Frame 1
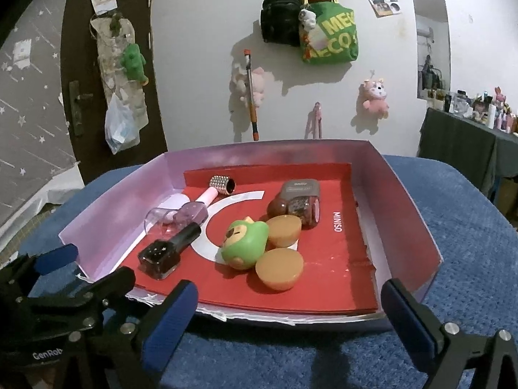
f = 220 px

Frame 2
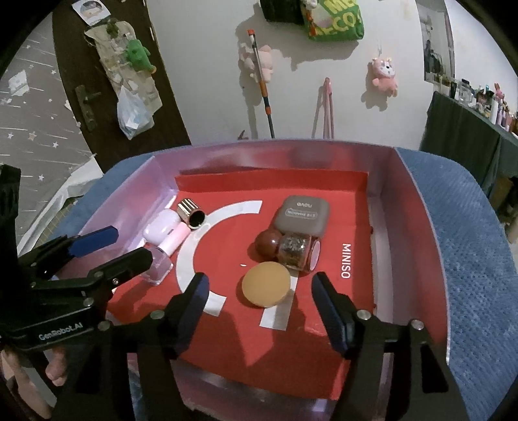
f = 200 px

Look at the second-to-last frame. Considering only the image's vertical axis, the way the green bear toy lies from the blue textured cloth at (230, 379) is up.
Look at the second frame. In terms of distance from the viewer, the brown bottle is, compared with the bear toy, closer.
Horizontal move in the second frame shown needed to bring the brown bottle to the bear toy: right.
